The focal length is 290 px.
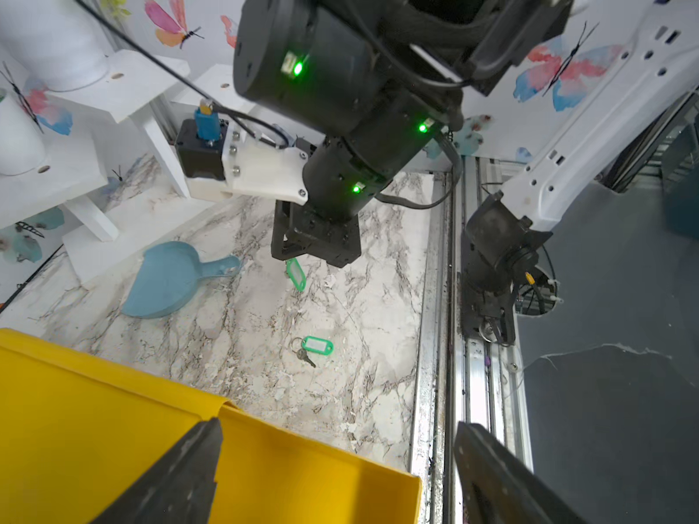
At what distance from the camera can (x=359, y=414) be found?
15.10 inches

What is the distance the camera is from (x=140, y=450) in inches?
6.72

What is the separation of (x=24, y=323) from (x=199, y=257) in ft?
0.981

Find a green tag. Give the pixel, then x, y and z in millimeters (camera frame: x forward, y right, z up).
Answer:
(295, 274), at (384, -71, -16)

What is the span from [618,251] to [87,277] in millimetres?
913

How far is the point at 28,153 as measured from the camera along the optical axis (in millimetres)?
411

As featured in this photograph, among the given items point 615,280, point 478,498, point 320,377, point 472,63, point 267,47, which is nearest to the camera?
point 478,498

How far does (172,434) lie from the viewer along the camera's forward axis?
0.576ft

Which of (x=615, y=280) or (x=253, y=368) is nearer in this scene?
(x=253, y=368)

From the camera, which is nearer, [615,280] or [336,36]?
[336,36]

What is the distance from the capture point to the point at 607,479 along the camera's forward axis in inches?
13.59

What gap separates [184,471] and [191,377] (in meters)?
0.400

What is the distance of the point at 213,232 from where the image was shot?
0.559m

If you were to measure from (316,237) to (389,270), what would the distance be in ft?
1.024

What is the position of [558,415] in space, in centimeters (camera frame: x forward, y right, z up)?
(38.2, 26.2, -18.2)

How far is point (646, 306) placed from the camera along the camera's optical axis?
46.6cm

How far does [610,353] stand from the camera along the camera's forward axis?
427 mm

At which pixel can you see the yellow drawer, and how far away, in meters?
(70, 430), 0.176 meters

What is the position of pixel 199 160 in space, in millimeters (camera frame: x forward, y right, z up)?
(190, -99, 62)
